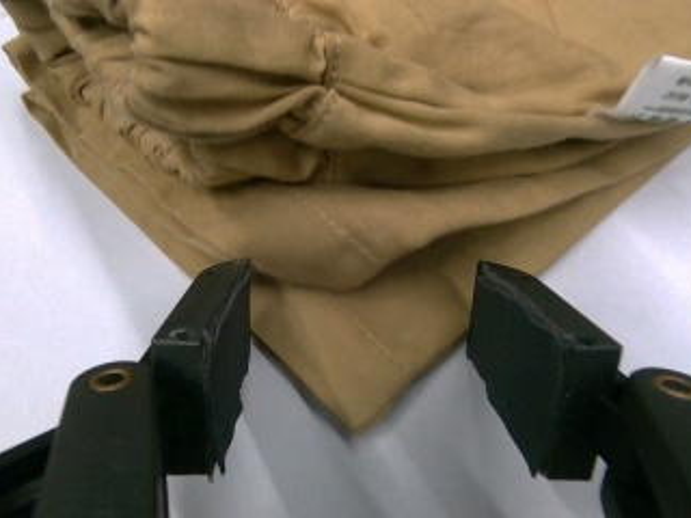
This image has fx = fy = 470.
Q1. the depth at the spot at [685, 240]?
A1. Approximately 12.6 centimetres.

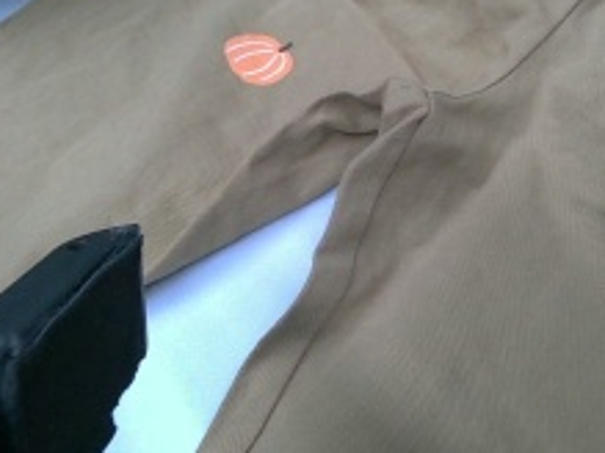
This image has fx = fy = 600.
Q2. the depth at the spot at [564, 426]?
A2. Approximately 13.8 centimetres.

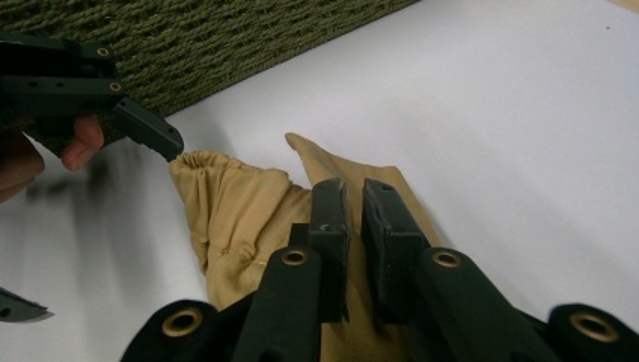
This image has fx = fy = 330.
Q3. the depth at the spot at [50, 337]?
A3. Approximately 18.3 centimetres.

